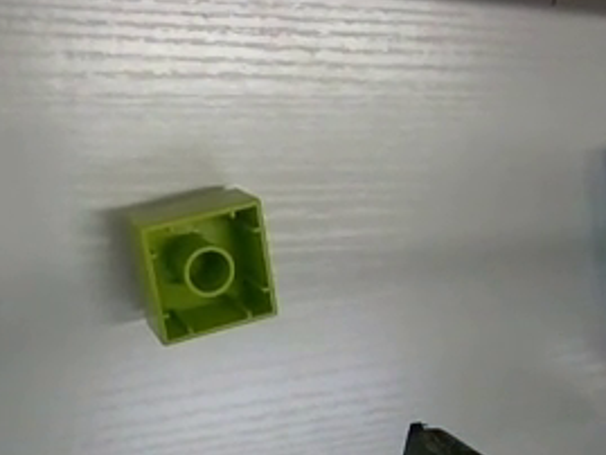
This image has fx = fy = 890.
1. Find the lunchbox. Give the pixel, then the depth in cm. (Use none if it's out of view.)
none
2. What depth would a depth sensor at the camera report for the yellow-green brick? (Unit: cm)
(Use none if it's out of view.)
About 22.6 cm
